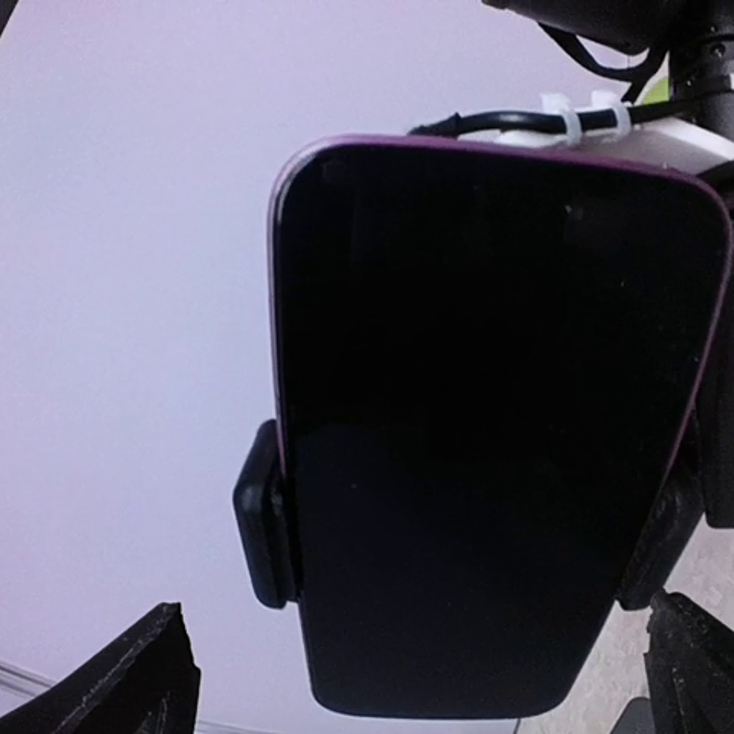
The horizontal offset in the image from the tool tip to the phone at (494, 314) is 0.4 inches right.
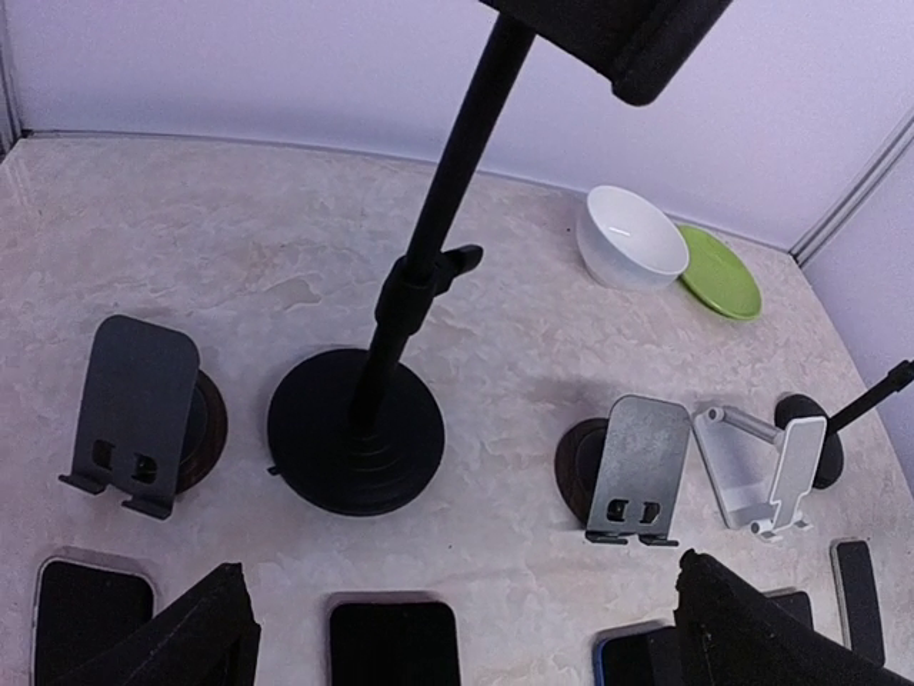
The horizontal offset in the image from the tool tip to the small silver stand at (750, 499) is 10.1 inches right.
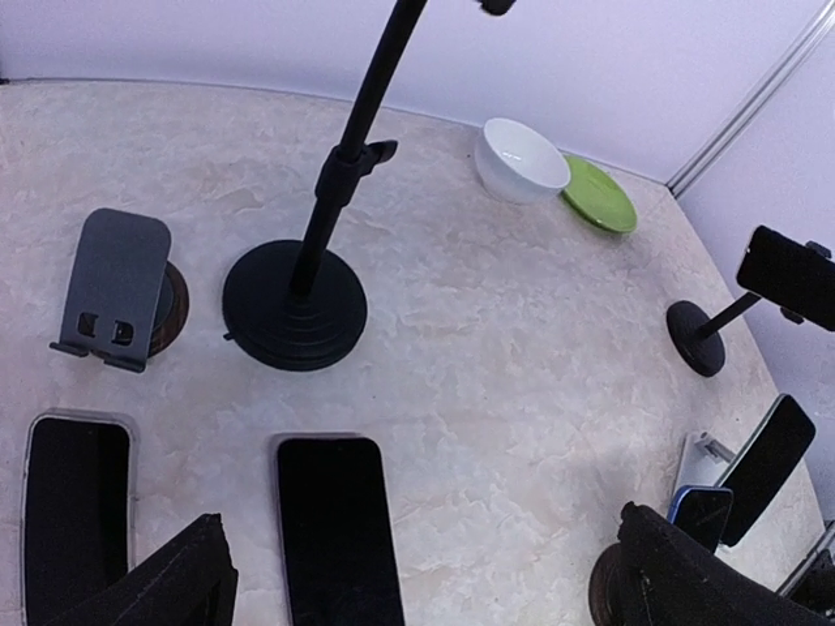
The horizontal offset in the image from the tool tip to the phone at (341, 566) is 1.9 inches left.
